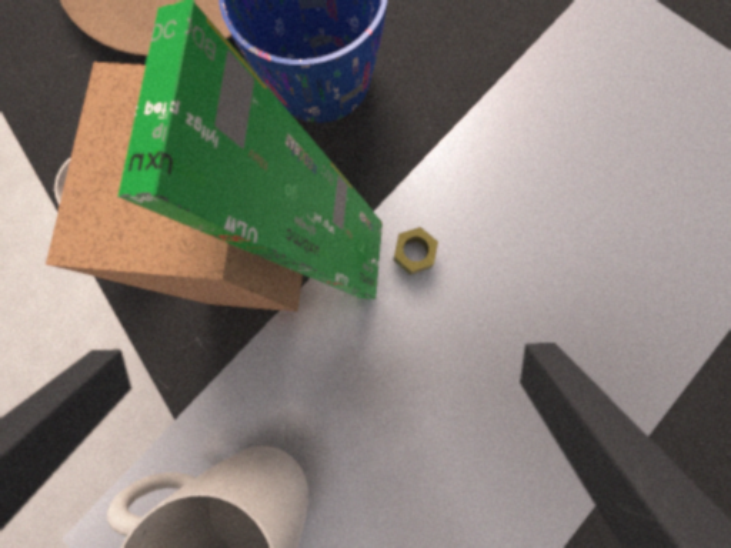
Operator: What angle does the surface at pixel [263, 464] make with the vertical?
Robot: Approx. 3 degrees.
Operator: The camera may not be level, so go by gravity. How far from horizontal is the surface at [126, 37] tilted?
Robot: Approx. 18 degrees.
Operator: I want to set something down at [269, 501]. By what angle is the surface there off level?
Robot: Approx. 89 degrees.
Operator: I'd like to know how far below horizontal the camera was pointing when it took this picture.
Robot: Approx. 80 degrees.
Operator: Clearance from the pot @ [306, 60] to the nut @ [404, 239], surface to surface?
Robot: Approx. 11.6 centimetres.
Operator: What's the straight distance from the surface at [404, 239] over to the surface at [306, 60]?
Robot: Approx. 14.2 centimetres.
